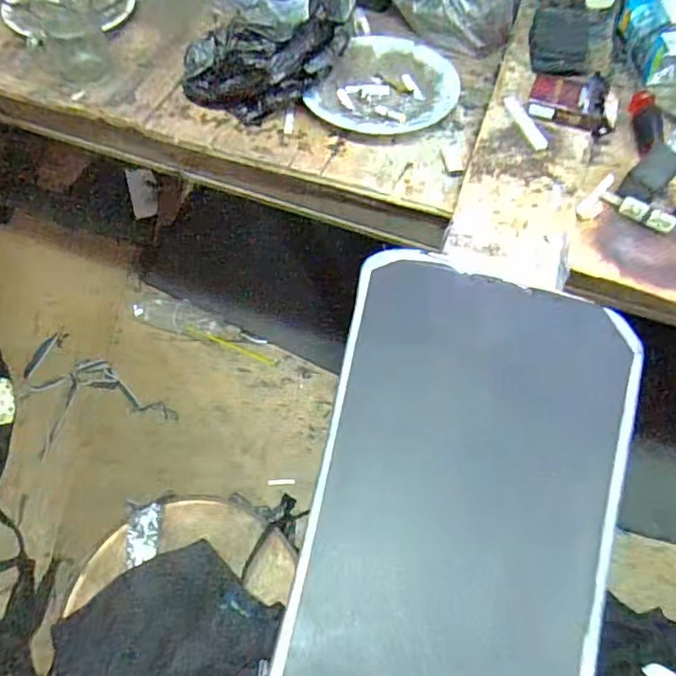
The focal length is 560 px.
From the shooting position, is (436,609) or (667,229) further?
(667,229)

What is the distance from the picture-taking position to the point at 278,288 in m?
1.461

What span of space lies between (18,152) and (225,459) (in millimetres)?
1117

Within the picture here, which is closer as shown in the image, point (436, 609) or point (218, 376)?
point (436, 609)

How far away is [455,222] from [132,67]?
479 mm

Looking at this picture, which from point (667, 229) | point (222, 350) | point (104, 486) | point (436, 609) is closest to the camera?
point (436, 609)

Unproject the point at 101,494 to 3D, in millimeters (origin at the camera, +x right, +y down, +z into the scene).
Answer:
(-533, 353, 1262)

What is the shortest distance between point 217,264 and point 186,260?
8.6 cm

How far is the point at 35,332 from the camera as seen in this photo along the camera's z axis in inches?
55.58

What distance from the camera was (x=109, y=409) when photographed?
52.48 inches

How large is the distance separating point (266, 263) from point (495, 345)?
106.3 centimetres

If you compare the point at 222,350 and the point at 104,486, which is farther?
the point at 222,350

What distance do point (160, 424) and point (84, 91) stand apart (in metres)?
0.830

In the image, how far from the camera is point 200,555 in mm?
813

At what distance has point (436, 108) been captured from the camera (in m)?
0.666

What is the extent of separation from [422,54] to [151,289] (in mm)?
1007

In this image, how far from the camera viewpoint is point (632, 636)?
97.8cm

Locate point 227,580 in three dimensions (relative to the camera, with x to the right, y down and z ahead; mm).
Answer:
(-156, 343, 791)

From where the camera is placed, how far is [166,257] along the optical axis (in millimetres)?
1515

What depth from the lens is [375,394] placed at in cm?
46.5

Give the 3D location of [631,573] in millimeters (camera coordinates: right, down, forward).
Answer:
(648, 520, 1237)

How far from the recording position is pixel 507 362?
47.6 centimetres

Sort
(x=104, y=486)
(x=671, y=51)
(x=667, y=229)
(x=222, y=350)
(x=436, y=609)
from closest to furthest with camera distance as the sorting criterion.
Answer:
(x=436, y=609) → (x=667, y=229) → (x=671, y=51) → (x=104, y=486) → (x=222, y=350)
